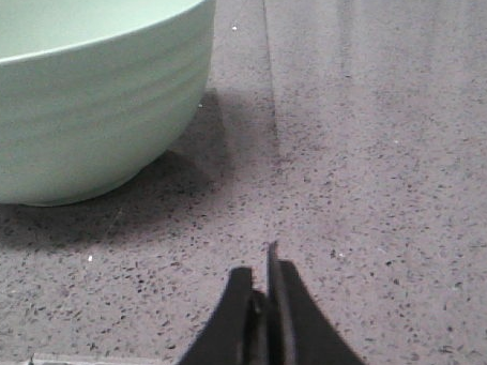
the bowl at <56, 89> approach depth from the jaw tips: 10 cm
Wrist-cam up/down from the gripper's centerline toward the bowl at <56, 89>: up
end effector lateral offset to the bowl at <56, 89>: left by 8 cm
